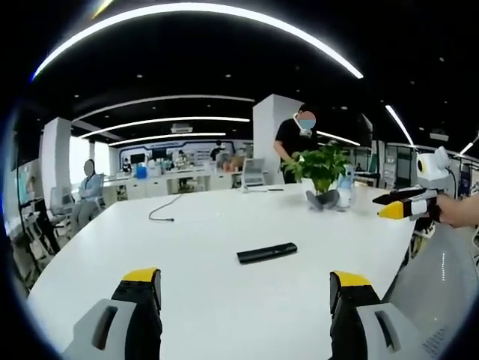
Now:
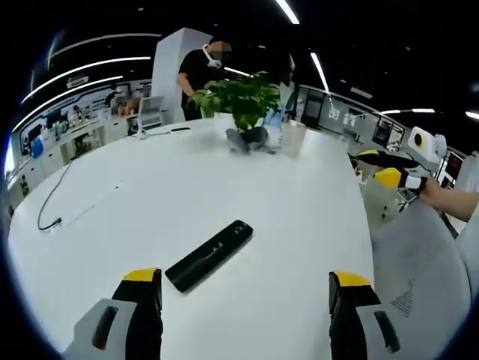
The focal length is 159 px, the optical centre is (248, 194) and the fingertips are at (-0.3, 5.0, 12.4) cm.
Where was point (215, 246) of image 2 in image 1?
[272, 250]
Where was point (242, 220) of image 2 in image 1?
[294, 243]
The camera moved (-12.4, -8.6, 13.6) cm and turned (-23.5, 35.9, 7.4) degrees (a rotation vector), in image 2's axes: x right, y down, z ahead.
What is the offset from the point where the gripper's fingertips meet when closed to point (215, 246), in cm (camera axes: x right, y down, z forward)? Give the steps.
Same point in image 1: (272, 250)
Lens distortion: small
With the camera's turn undone = (272, 250) rotated by (23.5, -35.9, -7.4) degrees = (170, 186)
Parallax in y = 186 - 246 = -60 px
Pixels from centre = 186 - 194 = -8 px
Depth = (focal length * move down - pixels from centre * move ahead) / parallax = (159 * (-8.6) - (-8) * 13.6) / (-60) = (-1367.4 - (-108.8)) / (-60) = -1258.6 / (-60) = 21.0 cm
Right of the camera ≈ -4.6 cm
Down from the camera ≈ 7.2 cm
Offset = (right, down, depth) - fingertips = (-4.6, 7.2, 21.0) - (-0.3, 5.0, 12.4) = (-4.3, 2.2, 8.6) cm
Between the fingers? no
